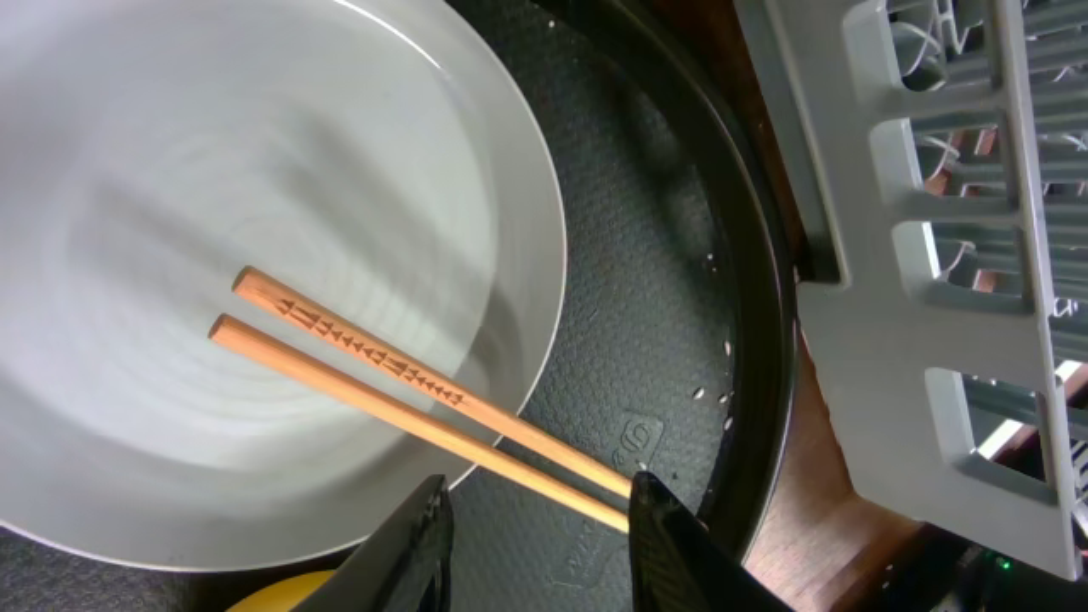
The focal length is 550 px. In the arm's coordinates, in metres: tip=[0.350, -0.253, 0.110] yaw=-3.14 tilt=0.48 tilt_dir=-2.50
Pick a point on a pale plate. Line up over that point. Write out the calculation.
Pale plate: pixel (296, 136)
Going straight down, the gripper lands at: (439, 373)
Gap right in the image ~ -0.037 m
Gap up in the image ~ 0.072 m
Image right, in the arm's axes = (cos(yaw), sin(yaw)) = (cos(-3.14), sin(-3.14)) = (-1.000, -0.002)
Image up, in the arm's axes = (-sin(yaw), cos(yaw)) = (0.002, -1.000)
Move = gap right * image right + gap up * image up = -0.037 * (-1.000, -0.002) + 0.072 * (0.002, -1.000) = (0.037, -0.072) m
Target = tip + move = (0.350, -0.253) + (0.037, -0.072) = (0.387, -0.325) m
Distance to move = sqrt(0.037**2 + (-0.072)**2) = 0.081 m
Lined up to begin with (within 0.02 m)? 0.081 >= 0.02, so no
